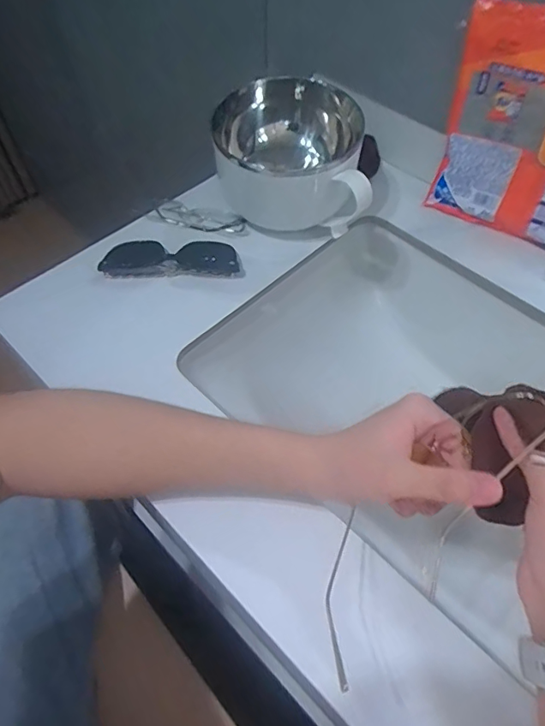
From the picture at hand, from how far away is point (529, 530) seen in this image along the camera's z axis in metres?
0.278

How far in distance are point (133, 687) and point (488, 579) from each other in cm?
41.6

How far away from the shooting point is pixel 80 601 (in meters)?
0.577

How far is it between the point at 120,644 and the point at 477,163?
0.691m

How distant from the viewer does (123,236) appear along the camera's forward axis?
552mm

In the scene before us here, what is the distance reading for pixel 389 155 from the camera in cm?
64.1

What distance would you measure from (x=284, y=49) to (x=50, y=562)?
2.608ft

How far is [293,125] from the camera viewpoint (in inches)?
21.35

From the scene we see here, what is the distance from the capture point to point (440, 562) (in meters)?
0.446

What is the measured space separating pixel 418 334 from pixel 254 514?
0.363 m

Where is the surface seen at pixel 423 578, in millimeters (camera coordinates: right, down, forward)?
(132, 188, 424)

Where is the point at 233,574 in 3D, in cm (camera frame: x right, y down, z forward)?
(-2.9, 15.6, 35.7)

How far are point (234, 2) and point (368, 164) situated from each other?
0.252 metres

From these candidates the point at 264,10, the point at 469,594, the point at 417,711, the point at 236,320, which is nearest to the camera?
the point at 417,711

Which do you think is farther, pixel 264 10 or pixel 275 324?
pixel 264 10

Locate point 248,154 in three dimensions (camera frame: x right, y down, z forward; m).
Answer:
(-0.028, -0.239, 0.557)

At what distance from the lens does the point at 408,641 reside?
0.326m

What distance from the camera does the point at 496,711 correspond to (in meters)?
0.296

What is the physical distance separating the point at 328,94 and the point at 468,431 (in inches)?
14.33

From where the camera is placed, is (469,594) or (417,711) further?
(469,594)

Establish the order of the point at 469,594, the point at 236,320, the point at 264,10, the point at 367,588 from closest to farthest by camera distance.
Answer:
1. the point at 367,588
2. the point at 469,594
3. the point at 236,320
4. the point at 264,10

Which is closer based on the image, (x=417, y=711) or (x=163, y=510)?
(x=417, y=711)

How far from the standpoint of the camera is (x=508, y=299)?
505mm
